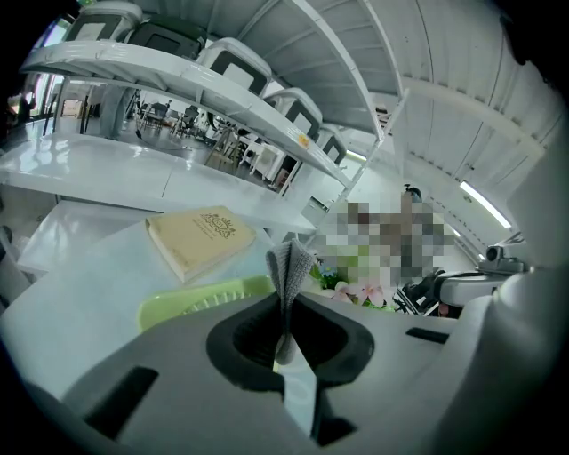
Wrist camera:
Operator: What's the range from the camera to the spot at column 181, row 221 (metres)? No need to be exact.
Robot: 0.24 m
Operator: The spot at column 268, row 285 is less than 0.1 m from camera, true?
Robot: Nope
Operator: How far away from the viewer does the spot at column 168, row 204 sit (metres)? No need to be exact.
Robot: 0.35 m
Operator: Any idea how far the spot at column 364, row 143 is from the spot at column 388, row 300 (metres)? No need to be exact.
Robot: 4.91 m
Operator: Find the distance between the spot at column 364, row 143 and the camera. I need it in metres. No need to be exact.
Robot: 3.49 m
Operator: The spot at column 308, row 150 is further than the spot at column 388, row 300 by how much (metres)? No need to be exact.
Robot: 0.35 m
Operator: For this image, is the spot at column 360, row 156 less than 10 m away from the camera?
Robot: Yep
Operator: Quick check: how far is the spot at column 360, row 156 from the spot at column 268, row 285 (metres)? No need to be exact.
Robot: 5.53 m
